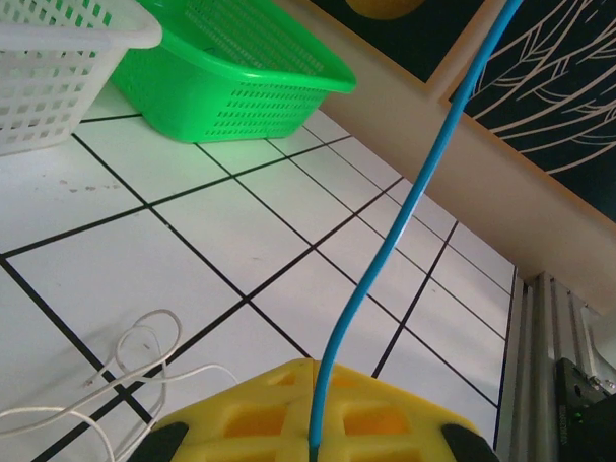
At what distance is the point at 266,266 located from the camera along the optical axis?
30.6cm

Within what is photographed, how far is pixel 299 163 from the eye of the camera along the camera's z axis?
1.497 feet

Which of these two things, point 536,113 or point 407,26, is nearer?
point 536,113

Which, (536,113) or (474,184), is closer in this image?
(536,113)

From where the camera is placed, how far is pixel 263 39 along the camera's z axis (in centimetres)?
52.3

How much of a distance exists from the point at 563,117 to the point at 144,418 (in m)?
0.602

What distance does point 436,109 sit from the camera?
61.2 cm

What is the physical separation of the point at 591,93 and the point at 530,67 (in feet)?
0.270

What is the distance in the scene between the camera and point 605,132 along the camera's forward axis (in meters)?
0.526

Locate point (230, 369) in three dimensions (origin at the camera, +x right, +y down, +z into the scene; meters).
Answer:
(-0.044, 0.079, 0.228)

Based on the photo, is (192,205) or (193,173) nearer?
(192,205)

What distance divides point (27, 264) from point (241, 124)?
0.749ft

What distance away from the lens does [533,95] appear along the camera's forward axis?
1.807ft

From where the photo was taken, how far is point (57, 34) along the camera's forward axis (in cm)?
18.8

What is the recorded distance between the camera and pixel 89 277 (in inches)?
8.87

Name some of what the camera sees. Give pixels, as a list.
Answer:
- blue cable (406, 202)

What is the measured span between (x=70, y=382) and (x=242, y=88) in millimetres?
248

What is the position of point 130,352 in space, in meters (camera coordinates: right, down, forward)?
(-0.093, 0.063, 0.206)
